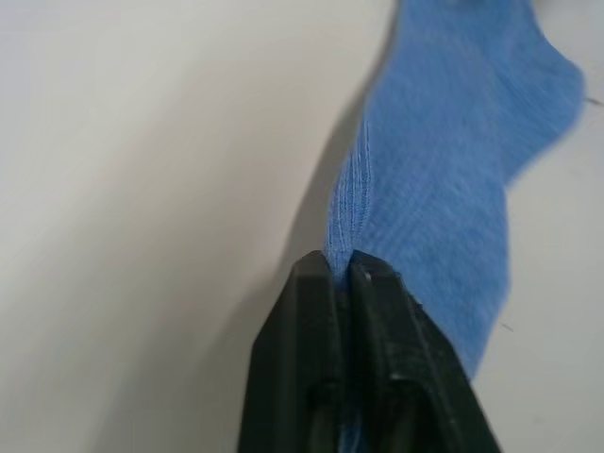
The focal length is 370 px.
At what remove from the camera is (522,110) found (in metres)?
0.159

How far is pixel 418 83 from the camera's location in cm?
15.3

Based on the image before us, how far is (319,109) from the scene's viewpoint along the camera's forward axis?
152mm

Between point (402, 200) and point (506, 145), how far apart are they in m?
0.062

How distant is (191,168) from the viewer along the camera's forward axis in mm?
140

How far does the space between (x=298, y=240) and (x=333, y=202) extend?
2.8 centimetres

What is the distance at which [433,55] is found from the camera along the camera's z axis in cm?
16.4

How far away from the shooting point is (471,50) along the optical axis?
0.170m

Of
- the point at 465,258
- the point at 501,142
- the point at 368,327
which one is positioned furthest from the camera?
the point at 501,142

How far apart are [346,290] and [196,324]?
59 millimetres

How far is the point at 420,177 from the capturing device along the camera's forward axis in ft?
0.409

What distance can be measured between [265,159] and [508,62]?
12.4 centimetres

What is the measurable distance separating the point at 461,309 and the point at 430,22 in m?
0.141

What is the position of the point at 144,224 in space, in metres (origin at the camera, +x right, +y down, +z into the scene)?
(-0.055, -0.001, 0.130)

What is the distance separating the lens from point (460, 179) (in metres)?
0.129

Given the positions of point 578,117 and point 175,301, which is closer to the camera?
point 175,301

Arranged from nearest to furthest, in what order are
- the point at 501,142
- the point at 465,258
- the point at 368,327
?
the point at 368,327, the point at 465,258, the point at 501,142

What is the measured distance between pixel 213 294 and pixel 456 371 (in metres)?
0.081

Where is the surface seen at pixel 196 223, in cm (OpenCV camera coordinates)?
(-3.7, -0.1, 13.1)

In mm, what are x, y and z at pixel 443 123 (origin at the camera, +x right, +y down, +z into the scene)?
(54, -40, 143)

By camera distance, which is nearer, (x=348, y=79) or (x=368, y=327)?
(x=368, y=327)

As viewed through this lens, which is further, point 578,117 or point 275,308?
point 578,117

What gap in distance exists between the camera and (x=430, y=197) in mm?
121
